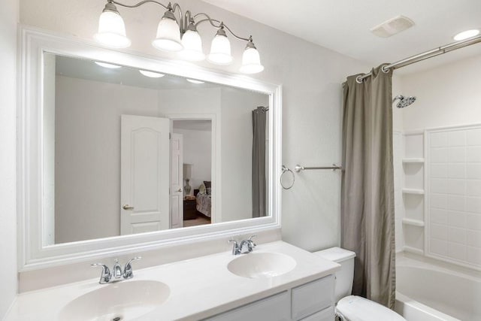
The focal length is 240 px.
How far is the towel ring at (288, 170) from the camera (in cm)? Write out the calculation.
Endpoints: (288, 167), (285, 189)
Physical size ≈ 16.6 cm
Size in the image = √((288 − 285)² + (189 − 167)²) = 22 px
Depth = focal length × physical size / size in the image = 240 × 16.6 / 22 = 181.1 cm
